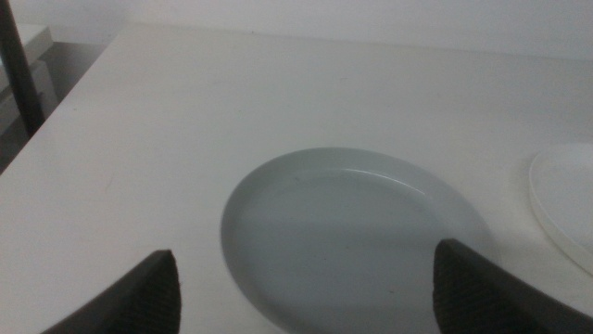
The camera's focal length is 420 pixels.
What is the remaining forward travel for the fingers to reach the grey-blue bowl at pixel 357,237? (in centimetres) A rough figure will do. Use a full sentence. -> Moving straight along its axis, the tool tip reaches the level of the grey-blue bowl at pixel 357,237 after 16 centimetres.
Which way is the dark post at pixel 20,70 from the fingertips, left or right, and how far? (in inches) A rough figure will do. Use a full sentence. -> Compared with the fingertips, the dark post at pixel 20,70 sits off to the side by 10 inches to the left.
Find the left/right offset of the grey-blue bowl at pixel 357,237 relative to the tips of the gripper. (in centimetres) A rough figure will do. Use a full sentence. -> The arm's lateral step to align the jaws with the grey-blue bowl at pixel 357,237 is 4 centimetres to the right.
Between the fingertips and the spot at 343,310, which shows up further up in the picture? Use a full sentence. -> The fingertips are further up in the picture.
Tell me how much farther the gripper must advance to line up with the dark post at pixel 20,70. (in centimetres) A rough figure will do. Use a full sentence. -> The remaining forward travel before the fingers are even with the dark post at pixel 20,70 is 29 centimetres.
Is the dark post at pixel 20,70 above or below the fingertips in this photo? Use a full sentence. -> In the photo, the dark post at pixel 20,70 is above the fingertips.
